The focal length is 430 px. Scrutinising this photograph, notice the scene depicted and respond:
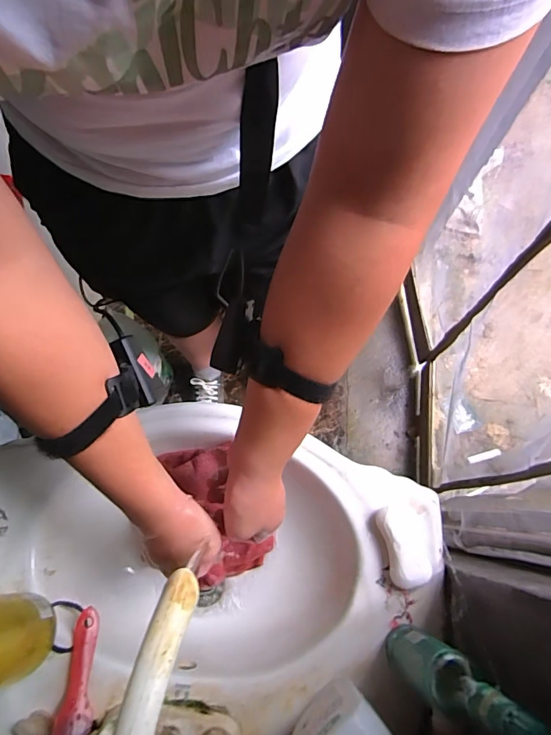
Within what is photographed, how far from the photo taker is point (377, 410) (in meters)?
1.294

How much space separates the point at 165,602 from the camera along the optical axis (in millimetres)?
285

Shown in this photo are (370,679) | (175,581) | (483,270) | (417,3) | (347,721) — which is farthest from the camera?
(483,270)

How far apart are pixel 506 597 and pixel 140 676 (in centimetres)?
32.0

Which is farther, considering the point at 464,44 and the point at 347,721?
the point at 347,721

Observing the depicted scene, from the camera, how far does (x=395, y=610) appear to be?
1.601 feet

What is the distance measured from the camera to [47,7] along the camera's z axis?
0.184 meters

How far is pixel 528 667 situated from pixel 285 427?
0.896 ft

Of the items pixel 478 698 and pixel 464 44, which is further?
pixel 478 698

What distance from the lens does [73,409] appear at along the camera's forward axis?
318 millimetres

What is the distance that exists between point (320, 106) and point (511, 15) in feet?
0.859

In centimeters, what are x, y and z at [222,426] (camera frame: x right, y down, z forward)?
(-7.1, 7.9, 57.0)

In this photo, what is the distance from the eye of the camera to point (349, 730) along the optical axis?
35.9cm

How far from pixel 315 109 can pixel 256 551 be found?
1.778 ft

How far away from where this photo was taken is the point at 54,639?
463 millimetres

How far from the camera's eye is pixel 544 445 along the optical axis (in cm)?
130.1

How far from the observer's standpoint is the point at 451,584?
0.494m

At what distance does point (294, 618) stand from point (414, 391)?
88.8cm

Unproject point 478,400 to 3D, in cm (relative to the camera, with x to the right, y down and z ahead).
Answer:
(65.1, 10.7, 136.1)

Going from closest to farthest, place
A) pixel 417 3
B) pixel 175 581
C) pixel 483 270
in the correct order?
1. pixel 417 3
2. pixel 175 581
3. pixel 483 270

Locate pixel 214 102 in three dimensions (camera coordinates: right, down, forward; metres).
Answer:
(-0.052, -0.224, 0.360)

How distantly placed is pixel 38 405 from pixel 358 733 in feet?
1.215

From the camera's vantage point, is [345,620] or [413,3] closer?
[413,3]
